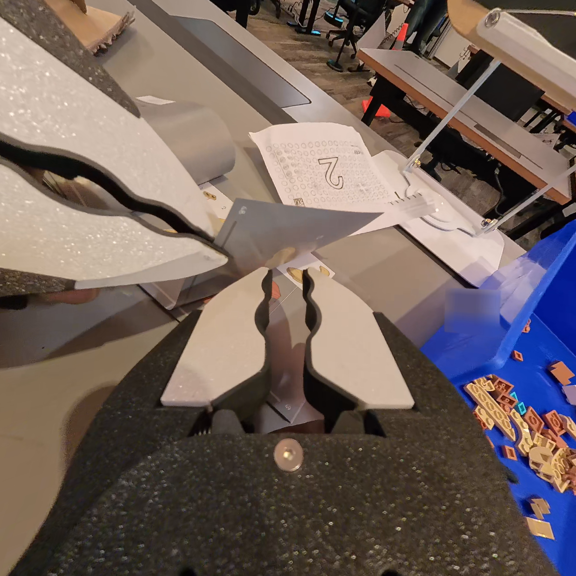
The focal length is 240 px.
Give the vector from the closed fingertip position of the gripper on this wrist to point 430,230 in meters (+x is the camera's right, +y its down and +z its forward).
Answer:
(0.180, -0.063, 0.160)

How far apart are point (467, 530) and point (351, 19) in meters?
5.01

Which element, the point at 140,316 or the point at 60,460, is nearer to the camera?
the point at 60,460

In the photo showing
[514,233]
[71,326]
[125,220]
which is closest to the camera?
[125,220]

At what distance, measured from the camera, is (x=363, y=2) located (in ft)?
10.12

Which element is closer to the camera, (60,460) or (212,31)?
(60,460)

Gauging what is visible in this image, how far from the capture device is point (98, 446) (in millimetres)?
54

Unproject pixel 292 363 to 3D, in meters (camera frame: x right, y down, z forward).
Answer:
(0.003, 0.051, 0.165)

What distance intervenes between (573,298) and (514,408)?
150 mm

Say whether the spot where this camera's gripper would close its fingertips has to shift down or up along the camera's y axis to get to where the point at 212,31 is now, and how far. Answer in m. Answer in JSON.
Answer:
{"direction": "up", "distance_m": 0.429}

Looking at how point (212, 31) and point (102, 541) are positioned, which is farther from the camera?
point (212, 31)

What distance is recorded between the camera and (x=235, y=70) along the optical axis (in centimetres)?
36.6

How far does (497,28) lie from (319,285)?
34.8 centimetres

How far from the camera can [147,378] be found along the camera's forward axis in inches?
2.69

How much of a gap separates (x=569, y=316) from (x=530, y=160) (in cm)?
140.0

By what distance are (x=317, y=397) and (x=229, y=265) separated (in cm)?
8.5

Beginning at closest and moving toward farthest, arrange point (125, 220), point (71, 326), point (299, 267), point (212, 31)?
point (125, 220) < point (71, 326) < point (299, 267) < point (212, 31)

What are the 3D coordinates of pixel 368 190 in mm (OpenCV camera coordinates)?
(100, -121, 301)

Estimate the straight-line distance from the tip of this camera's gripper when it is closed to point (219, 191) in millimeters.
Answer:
129

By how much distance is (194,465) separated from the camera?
0.05 meters

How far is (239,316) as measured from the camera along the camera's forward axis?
0.301 feet

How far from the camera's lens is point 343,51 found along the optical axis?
12.417ft

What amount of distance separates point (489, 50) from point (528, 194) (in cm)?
133.3

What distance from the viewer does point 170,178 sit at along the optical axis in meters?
0.09

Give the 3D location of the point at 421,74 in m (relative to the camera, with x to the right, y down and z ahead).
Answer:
(0.751, -1.206, 1.364)

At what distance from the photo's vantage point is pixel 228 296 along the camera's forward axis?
0.10 metres

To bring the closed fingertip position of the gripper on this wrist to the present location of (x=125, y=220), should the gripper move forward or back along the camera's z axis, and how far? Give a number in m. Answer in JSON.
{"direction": "back", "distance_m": 0.065}
